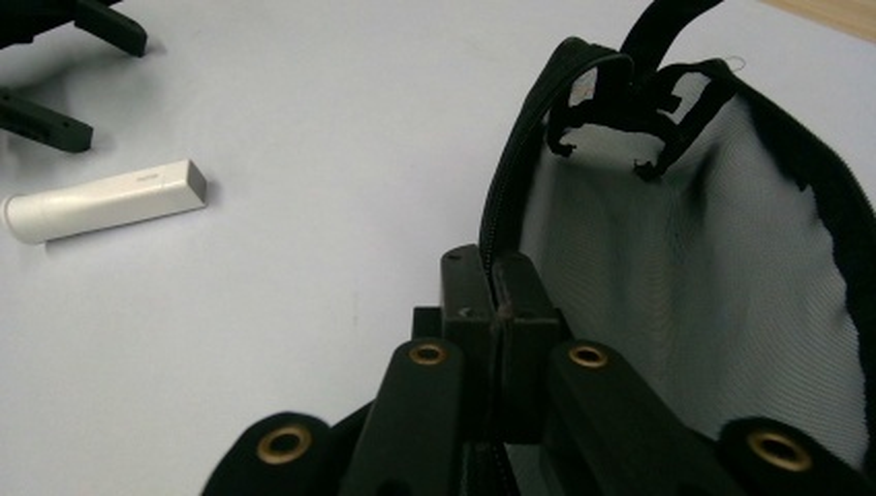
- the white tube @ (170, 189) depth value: 22.1 cm.
